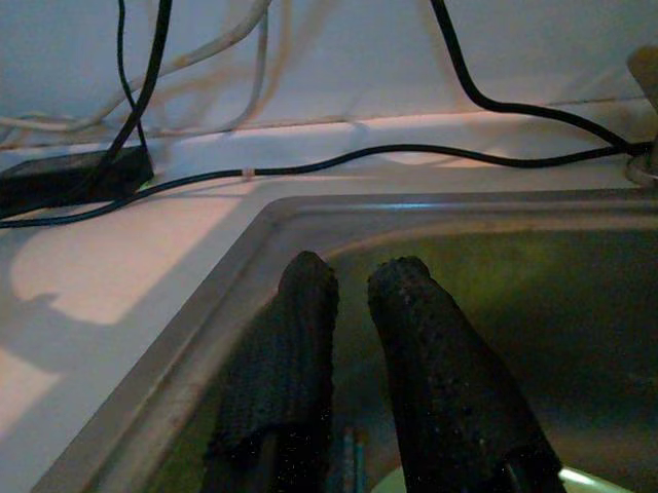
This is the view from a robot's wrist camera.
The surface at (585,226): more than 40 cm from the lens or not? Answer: No.
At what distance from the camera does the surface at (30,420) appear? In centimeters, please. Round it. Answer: 16 cm.
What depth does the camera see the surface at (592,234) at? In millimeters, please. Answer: 234 mm.
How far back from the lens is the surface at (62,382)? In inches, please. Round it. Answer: 7 in.
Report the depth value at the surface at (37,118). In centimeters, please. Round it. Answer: 39 cm.
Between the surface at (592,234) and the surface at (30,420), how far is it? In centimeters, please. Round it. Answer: 29 cm.
